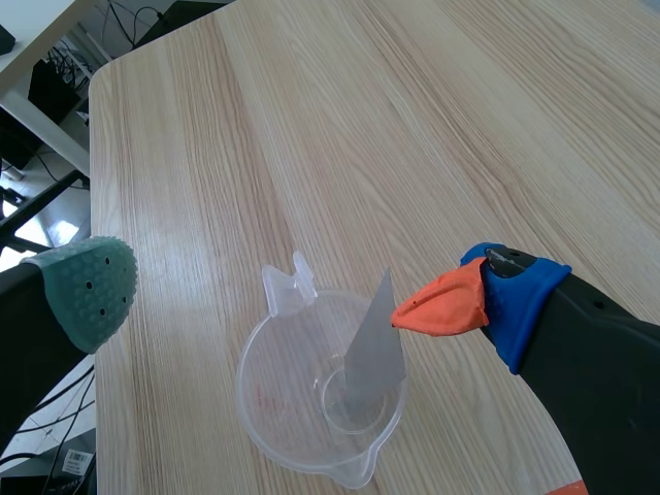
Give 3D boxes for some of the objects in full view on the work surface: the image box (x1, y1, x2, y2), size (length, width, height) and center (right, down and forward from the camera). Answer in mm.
clear plastic bowl: [236, 253, 406, 489]; [173, 81, 88]; [-10, 63, 269] mm

